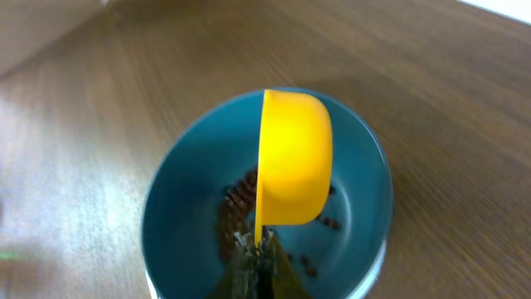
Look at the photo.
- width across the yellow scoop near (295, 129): 0.030 m
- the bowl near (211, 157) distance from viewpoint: 0.245 m
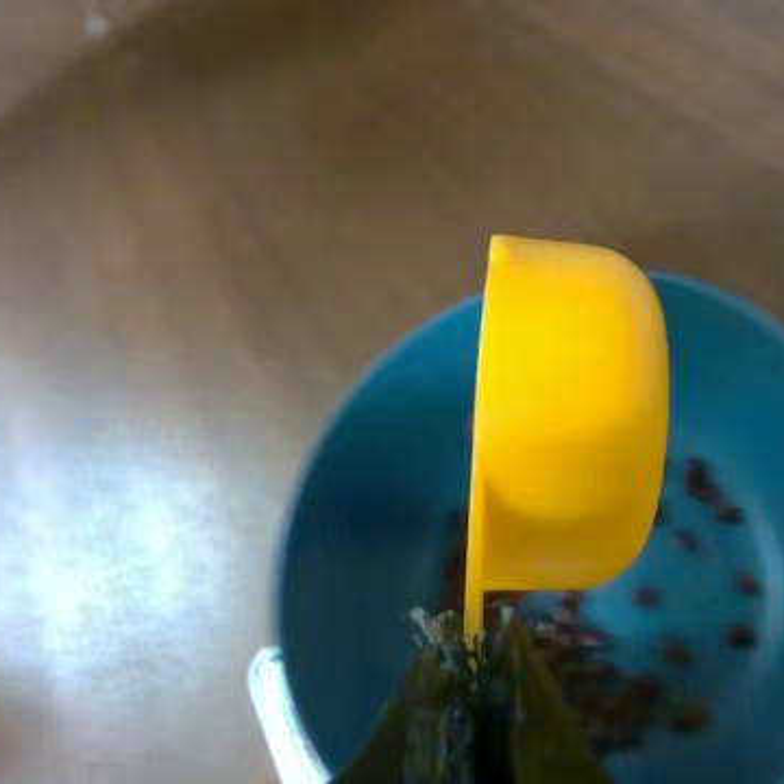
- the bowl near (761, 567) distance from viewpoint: 0.223 m
